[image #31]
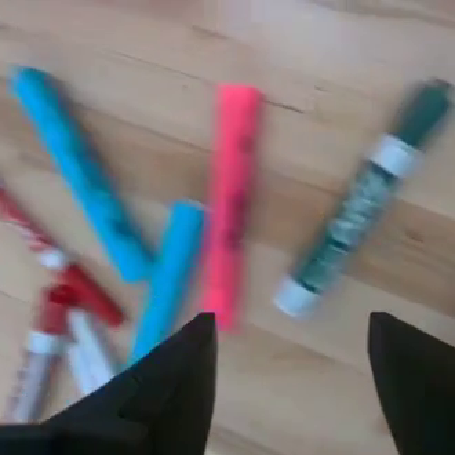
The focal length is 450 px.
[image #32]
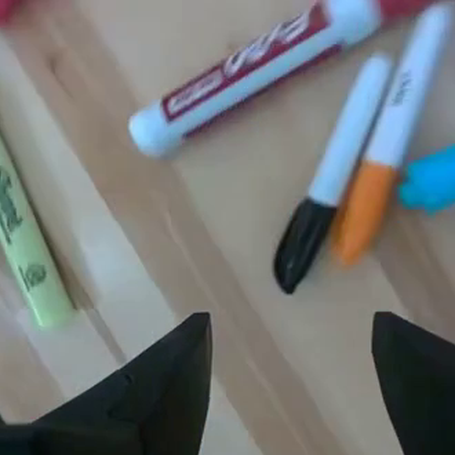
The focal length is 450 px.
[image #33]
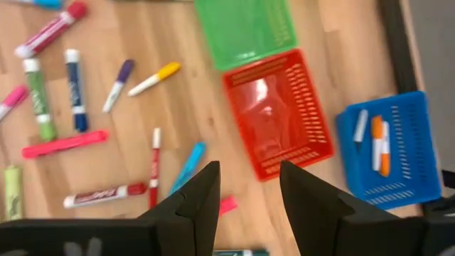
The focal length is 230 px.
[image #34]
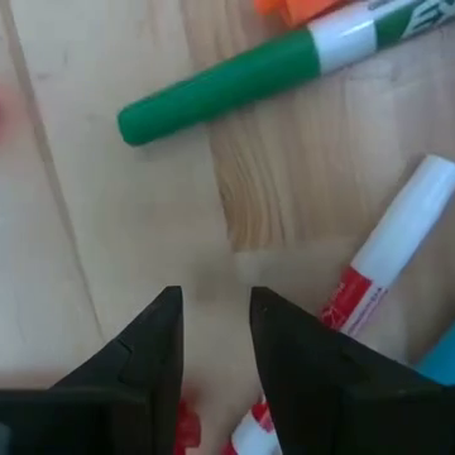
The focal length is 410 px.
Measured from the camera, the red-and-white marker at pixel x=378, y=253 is 99 millimetres away.
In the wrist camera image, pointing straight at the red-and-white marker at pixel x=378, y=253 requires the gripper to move up.
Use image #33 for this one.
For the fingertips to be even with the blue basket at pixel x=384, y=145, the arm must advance 230 millimetres.
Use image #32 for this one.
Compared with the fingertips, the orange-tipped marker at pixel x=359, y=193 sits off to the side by 27 millimetres to the right.
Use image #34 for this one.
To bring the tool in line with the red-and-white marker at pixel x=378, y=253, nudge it right.
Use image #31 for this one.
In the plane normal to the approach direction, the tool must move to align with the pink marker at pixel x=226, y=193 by 22 millimetres to the left and 6 millimetres up.
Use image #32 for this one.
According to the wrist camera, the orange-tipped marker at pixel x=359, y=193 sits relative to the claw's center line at 20 millimetres up.
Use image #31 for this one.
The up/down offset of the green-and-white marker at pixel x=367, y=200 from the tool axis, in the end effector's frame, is 7 millimetres up.
